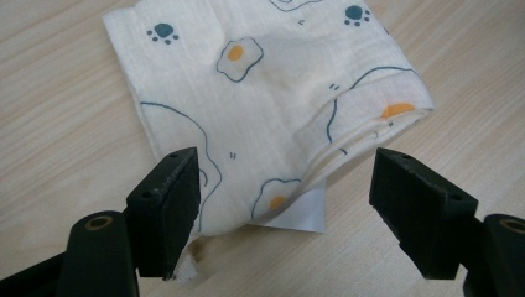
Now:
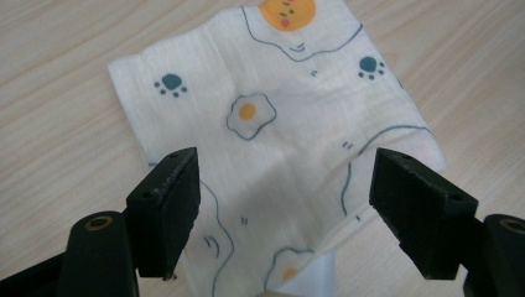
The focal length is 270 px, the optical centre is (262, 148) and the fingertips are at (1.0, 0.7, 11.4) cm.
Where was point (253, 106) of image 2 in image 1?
[241, 47]
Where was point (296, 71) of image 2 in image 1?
[284, 20]
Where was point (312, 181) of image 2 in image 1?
[300, 119]
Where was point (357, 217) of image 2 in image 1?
[343, 150]
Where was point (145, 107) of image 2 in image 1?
[138, 52]
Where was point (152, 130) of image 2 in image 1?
[144, 73]
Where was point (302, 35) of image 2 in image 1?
out of view
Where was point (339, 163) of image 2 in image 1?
[326, 102]
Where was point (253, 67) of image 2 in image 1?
[242, 16]
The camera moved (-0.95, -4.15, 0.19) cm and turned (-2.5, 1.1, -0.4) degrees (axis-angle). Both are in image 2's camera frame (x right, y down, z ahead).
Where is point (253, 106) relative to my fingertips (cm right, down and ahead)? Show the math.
Match in image 1: (241, 47)
Lens distortion: small
With the camera's turn undone = (241, 47) rotated by (2.5, -1.1, 0.4) degrees = (236, 33)
Shift in y = 33 − 106 = -73 px
Pixels from centre = 33 − 148 = -115 px
Depth = (focal length × move down − pixels from centre × move ahead) / shift = (270 × (-4.15) − (-115) × 0.19) / (-73) = (-1120.5 − (-21.85)) / (-73) = -1098.65 / (-73) = 15.1 cm
Right of the camera = (x − centre x) × depth / focal length = (253 − 262) × 15.1 / 270 = -0.5 cm
Down from the camera = (y − centre y) × depth / focal length = (106 − 148) × 15.1 / 270 = -2.3 cm
From the fingertips = (right, down, depth) − fingertips = (-0.5, -2.3, 15.1) − (1.0, 0.7, 11.4) = (-1.5, -3.0, 3.7) cm
Between the fingers? no
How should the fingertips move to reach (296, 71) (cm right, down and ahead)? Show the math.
Match in image 1: (284, 20)
Lens distortion: small
With the camera's turn undone = (284, 20) rotated by (2.5, -1.1, 0.4) degrees = (280, 6)
Shift in y = 6 − 71 = -65 px
Pixels from centre = 6 − 148 = -142 px
Depth = (focal length × move down − pixels from centre × move ahead) / shift = (270 × (-4.15) − (-142) × 0.19) / (-65) = (-1120.5 − (-26.98)) / (-65) = -1093.52 / (-65) = 16.8 cm
Right of the camera = (x − centre x) × depth / focal length = (296 − 262) × 16.8 / 270 = 2.1 cm
Down from the camera = (y − centre y) × depth / focal length = (71 − 148) × 16.8 / 270 = -4.8 cm
From the fingertips = (right, down, depth) − fingertips = (2.1, -4.8, 16.8) − (1.0, 0.7, 11.4) = (1.1, -5.5, 5.4) cm
Between the fingers? no
